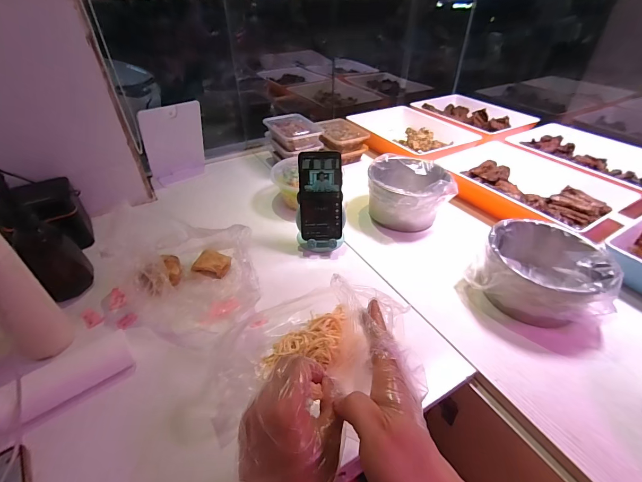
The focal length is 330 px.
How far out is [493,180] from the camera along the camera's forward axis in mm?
794

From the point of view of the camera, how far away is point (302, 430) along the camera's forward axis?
0.828 feet

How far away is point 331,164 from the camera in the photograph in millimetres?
591

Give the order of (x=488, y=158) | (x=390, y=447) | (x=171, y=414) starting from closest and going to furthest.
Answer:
1. (x=390, y=447)
2. (x=171, y=414)
3. (x=488, y=158)

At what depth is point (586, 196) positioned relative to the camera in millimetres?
730

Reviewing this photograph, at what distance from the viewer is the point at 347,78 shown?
1.52 m

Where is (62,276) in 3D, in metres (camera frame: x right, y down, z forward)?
(-0.435, 0.060, 0.549)

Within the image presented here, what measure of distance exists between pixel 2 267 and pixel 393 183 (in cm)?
68.9

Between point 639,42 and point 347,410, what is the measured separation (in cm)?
234.9

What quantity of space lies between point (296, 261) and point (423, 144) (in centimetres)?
59.9

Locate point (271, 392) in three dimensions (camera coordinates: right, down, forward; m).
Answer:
(-0.040, 0.123, 0.265)

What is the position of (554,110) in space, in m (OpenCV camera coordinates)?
(0.823, -0.459, 1.148)

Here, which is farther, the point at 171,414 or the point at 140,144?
the point at 140,144

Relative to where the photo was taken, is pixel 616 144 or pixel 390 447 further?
pixel 616 144

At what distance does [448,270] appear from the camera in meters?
0.61

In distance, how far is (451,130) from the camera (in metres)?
1.07

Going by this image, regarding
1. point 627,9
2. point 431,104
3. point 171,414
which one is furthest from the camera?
point 627,9

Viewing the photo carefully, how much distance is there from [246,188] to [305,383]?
2.188ft

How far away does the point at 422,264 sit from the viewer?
2.077 feet

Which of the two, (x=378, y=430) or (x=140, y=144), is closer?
(x=378, y=430)

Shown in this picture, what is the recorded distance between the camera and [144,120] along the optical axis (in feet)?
2.52

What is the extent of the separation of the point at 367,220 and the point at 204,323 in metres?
0.40

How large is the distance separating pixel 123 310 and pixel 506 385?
1.933 ft
